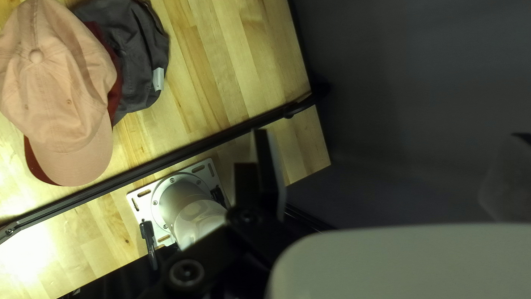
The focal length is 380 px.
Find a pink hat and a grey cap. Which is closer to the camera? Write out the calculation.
Pink hat: at (51, 65), depth ~ 52.2 cm
Grey cap: at (126, 20), depth ~ 61.5 cm
Compare the depths: 52.2 < 61.5
Answer: pink hat
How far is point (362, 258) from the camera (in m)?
0.071
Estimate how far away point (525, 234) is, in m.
0.075
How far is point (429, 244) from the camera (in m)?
0.073
